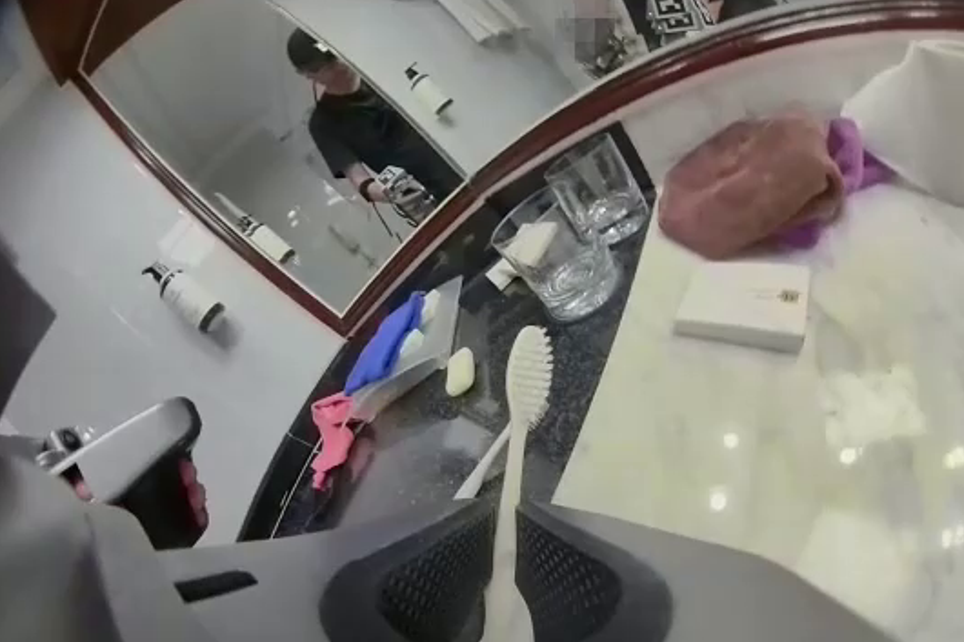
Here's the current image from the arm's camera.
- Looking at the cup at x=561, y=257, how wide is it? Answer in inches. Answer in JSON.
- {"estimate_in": 2.6}
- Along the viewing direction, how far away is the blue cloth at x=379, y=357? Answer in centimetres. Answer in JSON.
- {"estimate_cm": 33.8}
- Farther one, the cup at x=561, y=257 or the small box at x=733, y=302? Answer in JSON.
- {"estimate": "cup"}
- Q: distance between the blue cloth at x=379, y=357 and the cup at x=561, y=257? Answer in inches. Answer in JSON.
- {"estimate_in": 10.3}
